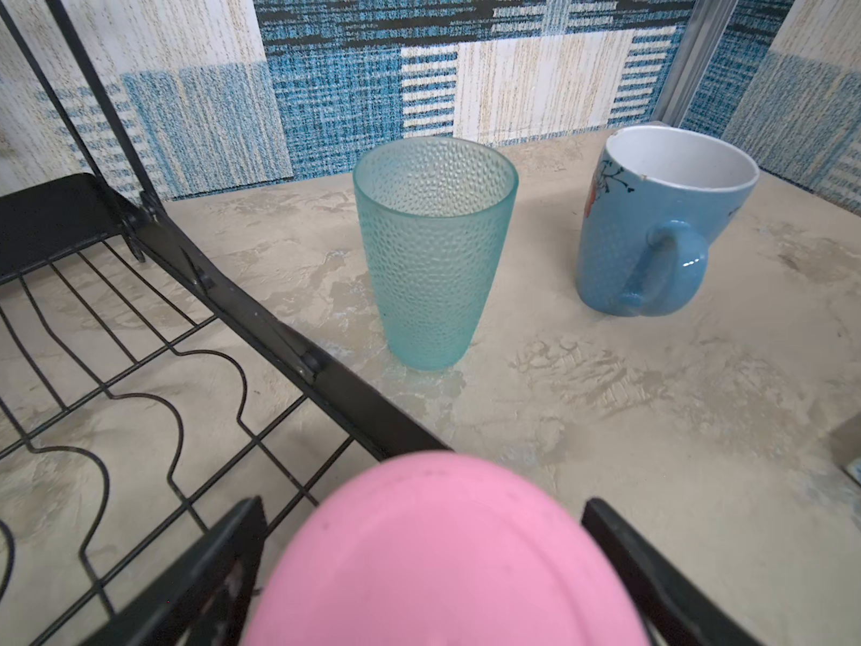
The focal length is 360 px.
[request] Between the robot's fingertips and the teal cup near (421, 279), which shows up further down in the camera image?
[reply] the robot's fingertips
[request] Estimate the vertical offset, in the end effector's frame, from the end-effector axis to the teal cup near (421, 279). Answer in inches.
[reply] 0.9 in up
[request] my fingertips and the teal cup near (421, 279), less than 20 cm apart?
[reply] yes
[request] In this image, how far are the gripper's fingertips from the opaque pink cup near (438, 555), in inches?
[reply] ~1.8 in
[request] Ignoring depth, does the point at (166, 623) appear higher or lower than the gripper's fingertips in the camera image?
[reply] lower
